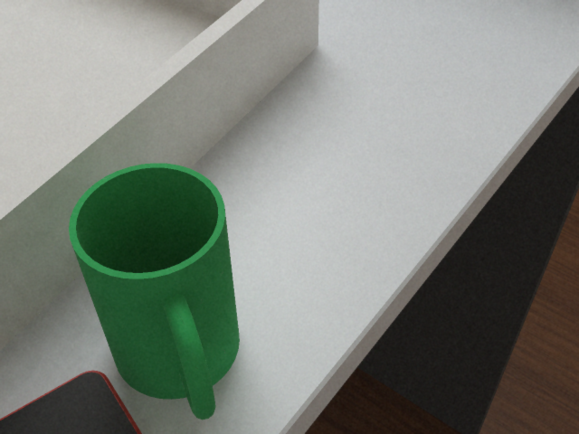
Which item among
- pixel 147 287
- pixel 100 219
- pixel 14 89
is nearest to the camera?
pixel 147 287

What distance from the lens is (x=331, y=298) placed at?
15.93 inches

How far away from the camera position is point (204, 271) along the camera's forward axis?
0.31 meters

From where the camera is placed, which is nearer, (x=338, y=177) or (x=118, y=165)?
(x=118, y=165)

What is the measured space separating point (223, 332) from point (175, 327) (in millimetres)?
60

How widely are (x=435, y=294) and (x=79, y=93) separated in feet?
2.15

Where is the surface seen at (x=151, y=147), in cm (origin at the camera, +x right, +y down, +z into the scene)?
(-8.0, -4.0, 42.8)

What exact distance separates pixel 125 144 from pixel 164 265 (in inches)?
2.86

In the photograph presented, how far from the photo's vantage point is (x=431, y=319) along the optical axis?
42.55 inches

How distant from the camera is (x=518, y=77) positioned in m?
0.53

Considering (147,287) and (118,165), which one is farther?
(118,165)

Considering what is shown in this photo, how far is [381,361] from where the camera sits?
4.100ft

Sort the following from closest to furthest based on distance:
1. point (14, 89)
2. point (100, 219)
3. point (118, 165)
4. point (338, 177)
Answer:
point (100, 219) → point (118, 165) → point (338, 177) → point (14, 89)

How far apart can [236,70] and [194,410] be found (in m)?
0.24

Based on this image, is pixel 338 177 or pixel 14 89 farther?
pixel 14 89

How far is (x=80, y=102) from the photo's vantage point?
1.692 feet

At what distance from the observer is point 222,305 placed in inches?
13.19

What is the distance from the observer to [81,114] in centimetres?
50.7

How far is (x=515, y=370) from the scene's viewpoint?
1310 millimetres

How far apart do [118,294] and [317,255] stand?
0.497 ft

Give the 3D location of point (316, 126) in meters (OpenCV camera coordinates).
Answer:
(0.018, -0.062, 0.501)

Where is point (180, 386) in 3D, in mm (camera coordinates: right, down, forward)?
(-53, 82, 357)

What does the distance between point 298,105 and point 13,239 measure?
229mm
